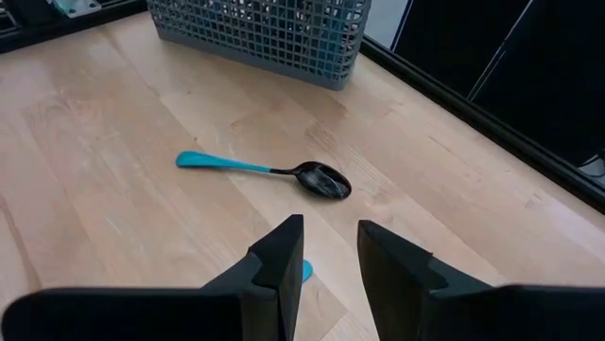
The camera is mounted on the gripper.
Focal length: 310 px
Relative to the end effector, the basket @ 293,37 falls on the left.
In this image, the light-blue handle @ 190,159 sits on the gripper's left.
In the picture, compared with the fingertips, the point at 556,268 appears lower.
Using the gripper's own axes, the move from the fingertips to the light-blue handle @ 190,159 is 5.5 inches left, 2.0 inches down and 9.1 inches forward.
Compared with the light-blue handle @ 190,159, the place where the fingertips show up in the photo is lower.
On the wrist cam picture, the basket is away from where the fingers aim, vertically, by 3.2 inches up.
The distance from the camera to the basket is 15.6 inches.
